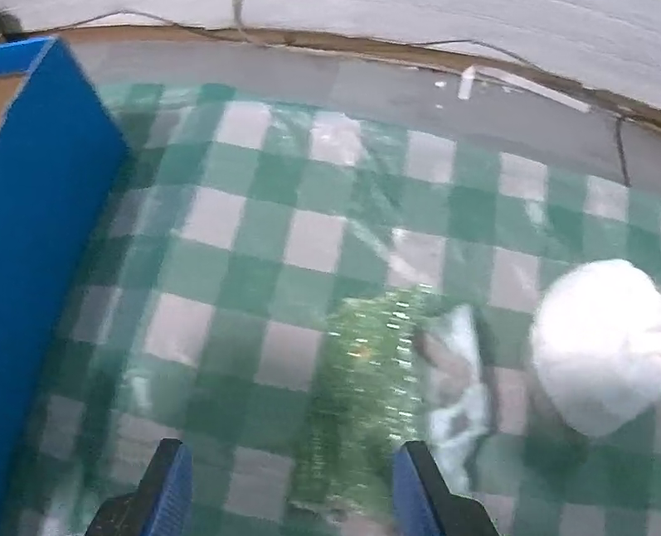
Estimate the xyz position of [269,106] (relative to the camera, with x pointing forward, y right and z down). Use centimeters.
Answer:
(31.7, -3.8, -10.5)

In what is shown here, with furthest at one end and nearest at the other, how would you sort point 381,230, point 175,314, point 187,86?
point 187,86 > point 381,230 > point 175,314

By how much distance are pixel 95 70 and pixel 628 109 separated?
39.87 inches

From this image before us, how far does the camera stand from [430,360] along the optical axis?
22.0cm

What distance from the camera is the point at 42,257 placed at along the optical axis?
25.6 cm

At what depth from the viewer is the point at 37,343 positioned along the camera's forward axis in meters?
0.260

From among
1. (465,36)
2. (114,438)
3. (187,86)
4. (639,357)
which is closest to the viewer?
(639,357)

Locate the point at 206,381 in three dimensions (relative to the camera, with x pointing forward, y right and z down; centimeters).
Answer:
(25.4, -6.4, 5.8)

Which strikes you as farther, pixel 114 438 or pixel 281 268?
pixel 281 268

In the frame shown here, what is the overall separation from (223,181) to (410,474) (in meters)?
0.232

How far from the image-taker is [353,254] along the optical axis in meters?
0.289

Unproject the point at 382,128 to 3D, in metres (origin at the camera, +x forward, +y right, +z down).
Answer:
(0.307, 0.033, -0.086)

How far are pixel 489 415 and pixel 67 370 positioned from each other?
9.33 inches

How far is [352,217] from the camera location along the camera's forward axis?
29.7cm

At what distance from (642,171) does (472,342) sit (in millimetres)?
721

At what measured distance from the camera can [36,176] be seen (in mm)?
241

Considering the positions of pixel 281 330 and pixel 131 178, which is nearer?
pixel 281 330

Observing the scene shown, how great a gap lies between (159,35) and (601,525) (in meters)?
1.042

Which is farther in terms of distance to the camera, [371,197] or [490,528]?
[371,197]

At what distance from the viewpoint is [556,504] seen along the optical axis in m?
0.236

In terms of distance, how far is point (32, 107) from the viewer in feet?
0.744

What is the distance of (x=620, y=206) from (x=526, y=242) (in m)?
0.072

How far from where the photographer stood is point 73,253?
0.289 m
